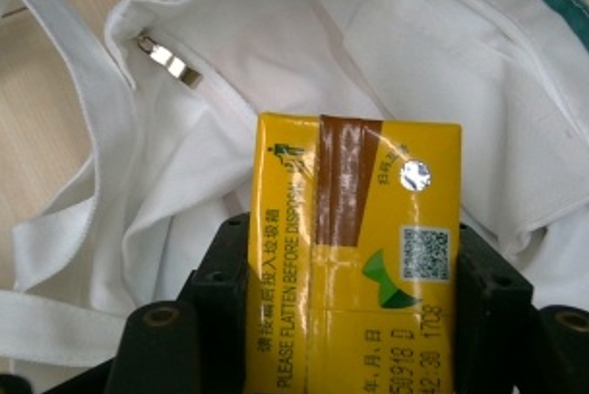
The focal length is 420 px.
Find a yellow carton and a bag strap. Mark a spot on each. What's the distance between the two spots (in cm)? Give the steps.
Yellow carton: at (355, 226), depth ≈ 7.3 cm
Bag strap: at (16, 325), depth ≈ 15.7 cm
Gap across the image ≈ 12.3 cm
Depth gap = 15.7 - 7.3 = 8.4 cm
Straight-line distance = √(gap across the image² + depth gap²) = √(12.3² + 8.4²) = 14.9 cm
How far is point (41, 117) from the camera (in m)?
0.217
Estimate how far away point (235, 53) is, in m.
0.210
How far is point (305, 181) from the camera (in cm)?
7.4
